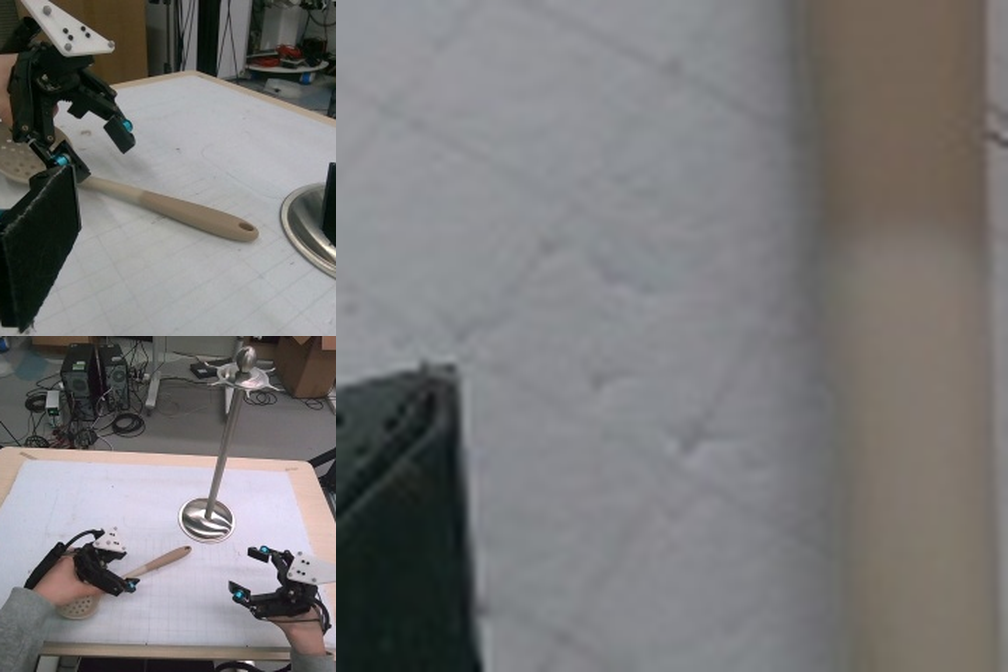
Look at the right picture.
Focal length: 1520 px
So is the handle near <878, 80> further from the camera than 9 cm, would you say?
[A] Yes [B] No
A
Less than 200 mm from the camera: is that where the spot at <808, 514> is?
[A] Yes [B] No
A
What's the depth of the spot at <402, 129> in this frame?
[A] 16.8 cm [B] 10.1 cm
A
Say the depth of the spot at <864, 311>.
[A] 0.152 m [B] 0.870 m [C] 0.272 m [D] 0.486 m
A
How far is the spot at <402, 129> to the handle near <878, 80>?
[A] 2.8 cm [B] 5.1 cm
B
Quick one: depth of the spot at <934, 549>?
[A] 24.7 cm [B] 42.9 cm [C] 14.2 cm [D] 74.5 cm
C
